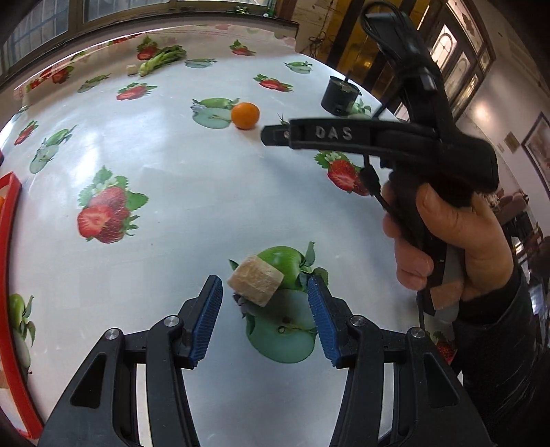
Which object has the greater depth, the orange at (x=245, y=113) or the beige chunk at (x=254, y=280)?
orange
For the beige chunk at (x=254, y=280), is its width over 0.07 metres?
No
